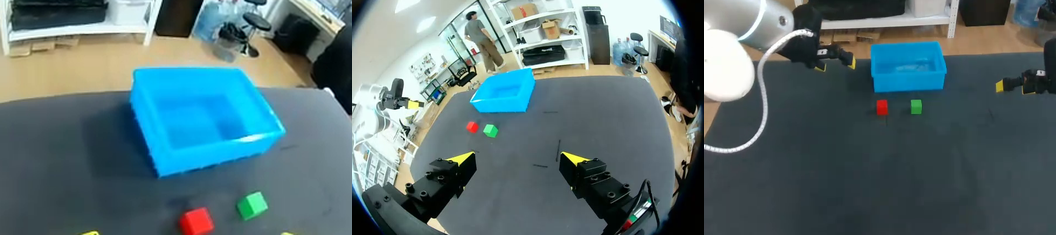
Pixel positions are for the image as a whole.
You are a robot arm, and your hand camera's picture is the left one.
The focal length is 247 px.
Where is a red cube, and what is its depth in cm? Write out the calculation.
Location: (195, 222)
Edge pixels: (181, 228), (211, 218)
Span in pixels = sqrt((211 - 181)^2 + (228 - 218)^2) = 32 px
Actual span ≈ 4.1 cm
Depth = focal length * actual span / span in pixels = 247 * 4.1 / 32 = 31.6 cm
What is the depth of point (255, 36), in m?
2.687
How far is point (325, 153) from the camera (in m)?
0.537
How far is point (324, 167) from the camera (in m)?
0.502
